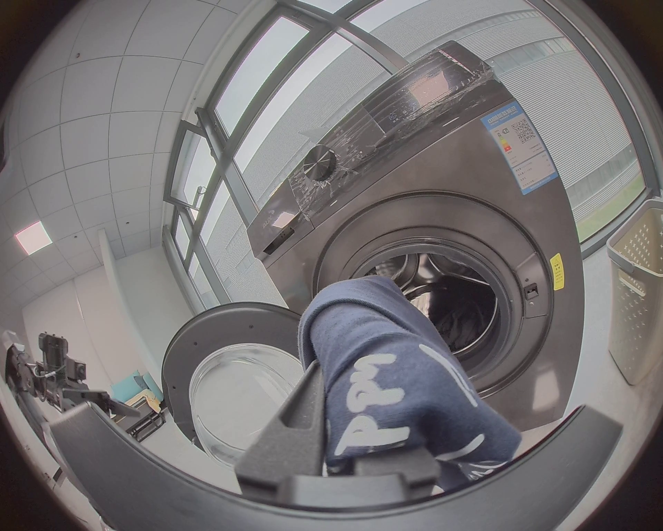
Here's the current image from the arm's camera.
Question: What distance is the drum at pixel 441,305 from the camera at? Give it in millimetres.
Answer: 532 millimetres.

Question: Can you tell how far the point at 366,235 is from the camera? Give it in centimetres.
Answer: The point at 366,235 sits about 29.1 centimetres away.

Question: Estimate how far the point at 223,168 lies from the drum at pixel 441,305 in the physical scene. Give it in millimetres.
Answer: It comes to 1927 millimetres.

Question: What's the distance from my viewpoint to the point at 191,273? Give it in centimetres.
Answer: About 300.9 centimetres from the camera.

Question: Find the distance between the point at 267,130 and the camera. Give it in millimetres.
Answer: About 1197 millimetres.

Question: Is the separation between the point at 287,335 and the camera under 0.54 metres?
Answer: yes

